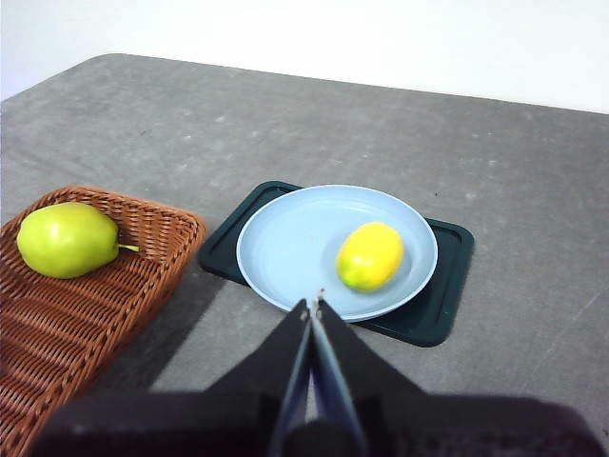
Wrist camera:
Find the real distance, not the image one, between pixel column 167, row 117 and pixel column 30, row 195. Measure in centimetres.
It's about 24.8 cm.

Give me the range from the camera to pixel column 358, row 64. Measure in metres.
About 0.778 m.

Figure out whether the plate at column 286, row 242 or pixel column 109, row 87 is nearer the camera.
Should be the plate at column 286, row 242.

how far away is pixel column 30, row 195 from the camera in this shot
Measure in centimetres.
About 56.9 cm from the camera.

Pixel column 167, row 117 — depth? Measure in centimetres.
Approximately 72.6 cm.

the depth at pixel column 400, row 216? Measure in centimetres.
Close to 46.7 cm.

